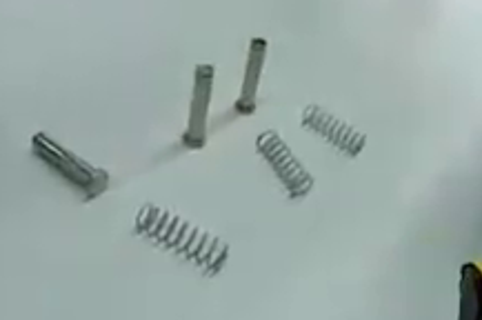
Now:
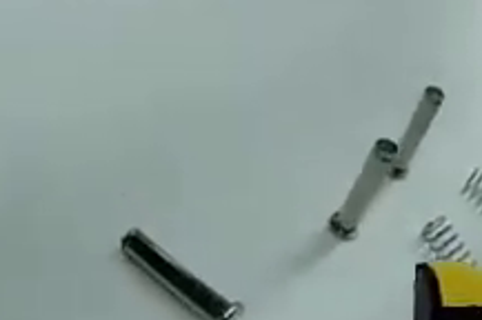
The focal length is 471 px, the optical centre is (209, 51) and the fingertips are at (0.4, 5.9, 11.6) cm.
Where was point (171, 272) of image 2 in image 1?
[63, 156]
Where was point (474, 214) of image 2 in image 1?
[308, 136]
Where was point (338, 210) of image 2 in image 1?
[187, 129]
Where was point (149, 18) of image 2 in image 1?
[74, 19]
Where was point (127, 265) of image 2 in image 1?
[34, 156]
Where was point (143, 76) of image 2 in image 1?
[63, 55]
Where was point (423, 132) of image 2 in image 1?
[257, 75]
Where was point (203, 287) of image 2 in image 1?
[84, 162]
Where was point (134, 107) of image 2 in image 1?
[53, 73]
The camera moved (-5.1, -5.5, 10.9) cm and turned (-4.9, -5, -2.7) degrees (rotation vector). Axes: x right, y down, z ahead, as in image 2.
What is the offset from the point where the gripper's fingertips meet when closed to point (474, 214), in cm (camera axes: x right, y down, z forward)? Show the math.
In image 1: (308, 136)
Lens distortion: too large to triangulate
Depth by eye ≈ 23.1 cm
Right of the camera ≈ 15.4 cm
Down from the camera ≈ 9.5 cm
Offset = (right, down, depth) - fingertips = (15.4, 9.5, 23.1) - (0.4, 5.9, 11.6) = (15.0, 3.6, 11.5) cm
Between the fingers? no
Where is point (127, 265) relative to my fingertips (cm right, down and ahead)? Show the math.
In image 1: (34, 156)
Lens distortion: significant, but it mostly cancels in the depth
Corrected for the turn = (34, 156) rotated by (4.9, 5, 2.7) degrees = (78, 105)
Disparity in y = 105 - 265 = -160 px
Pixels from centre = 105 - 51 = 54 px
Depth = (focal length · move down - pixels from centre · move ahead) / disparity = (471 · (-5.5) - 54 · 10.9) / (-160) = (-2590.5 - 588.6) / (-160) = -3179.1 / (-160) = 19.9 cm
Right of the camera ≈ -3.8 cm
Down from the camera ≈ 9.9 cm
Offset = (right, down, depth) - fingertips = (-3.8, 9.9, 19.9) - (0.4, 5.9, 11.6) = (-4.2, 4.0, 8.3) cm
Between the fingers? no
